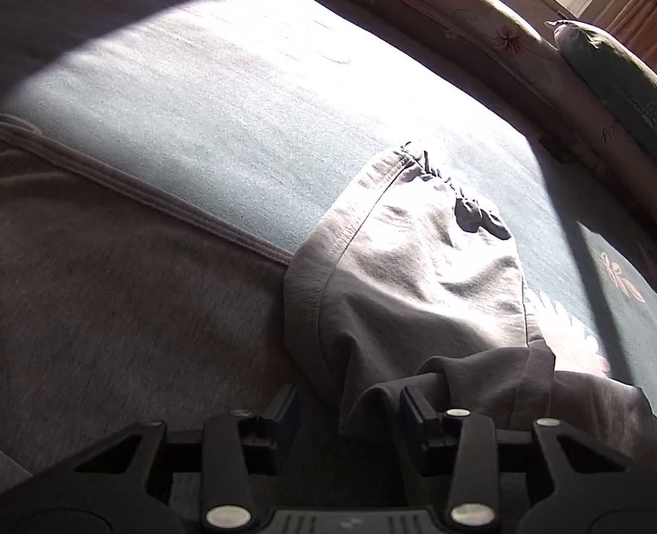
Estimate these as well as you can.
- point x=528, y=86 camera range (centimeters): 84.0
- point x=165, y=312 depth estimate (centimeters): 18.0
- range point x=176, y=375 to point x=528, y=86 (centimeters): 98.3
- dist point x=407, y=205 to point x=69, y=210 (centimeters): 22.9
- point x=642, y=148 vs point x=176, y=375 nearer: point x=176, y=375
- proximity winner point x=407, y=205 vs point x=552, y=256: point x=407, y=205
- depth reading for point x=69, y=210 (centimeters): 18.7
